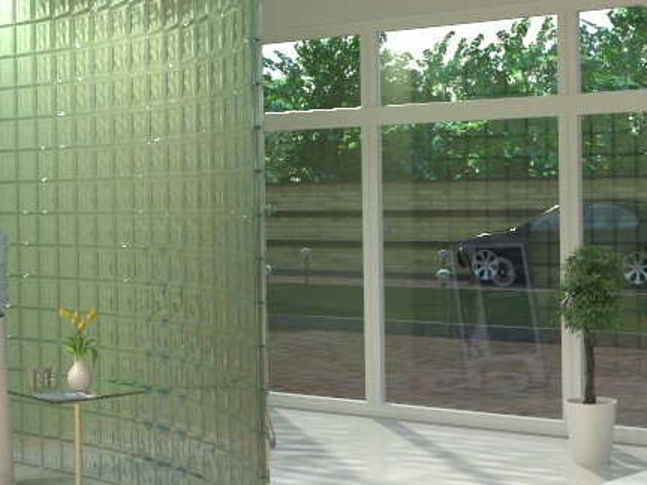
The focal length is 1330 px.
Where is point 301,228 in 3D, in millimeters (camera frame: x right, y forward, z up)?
(-172, 10451, 114)

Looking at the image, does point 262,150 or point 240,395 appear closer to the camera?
point 262,150

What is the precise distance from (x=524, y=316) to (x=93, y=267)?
10.3ft

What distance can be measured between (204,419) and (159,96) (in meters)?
1.79

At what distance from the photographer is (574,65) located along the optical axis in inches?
354

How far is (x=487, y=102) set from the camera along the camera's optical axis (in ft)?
30.8

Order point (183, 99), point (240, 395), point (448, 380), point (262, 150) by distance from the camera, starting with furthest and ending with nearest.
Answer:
point (448, 380)
point (183, 99)
point (240, 395)
point (262, 150)

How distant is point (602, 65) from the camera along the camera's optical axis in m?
8.88

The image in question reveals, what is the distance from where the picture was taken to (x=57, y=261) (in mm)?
8173

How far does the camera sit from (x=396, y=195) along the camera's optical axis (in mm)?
9909

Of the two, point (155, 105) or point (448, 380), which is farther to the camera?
point (448, 380)

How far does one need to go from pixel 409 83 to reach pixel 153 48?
2.90m

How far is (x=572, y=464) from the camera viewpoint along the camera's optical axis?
27.0 ft

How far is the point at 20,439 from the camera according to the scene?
27.9ft

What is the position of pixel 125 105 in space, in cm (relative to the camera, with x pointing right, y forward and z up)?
(-114, 762, 79)

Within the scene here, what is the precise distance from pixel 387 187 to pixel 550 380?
190 centimetres

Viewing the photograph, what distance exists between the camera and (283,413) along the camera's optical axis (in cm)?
1028

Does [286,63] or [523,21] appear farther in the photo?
[286,63]

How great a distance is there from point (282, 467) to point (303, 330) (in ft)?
7.65

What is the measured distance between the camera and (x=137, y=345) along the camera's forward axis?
7.62m

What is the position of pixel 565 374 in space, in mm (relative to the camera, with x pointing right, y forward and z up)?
(1653, 9127, -904)

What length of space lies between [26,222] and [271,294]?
109 inches

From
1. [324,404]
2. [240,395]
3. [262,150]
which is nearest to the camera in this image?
[262,150]
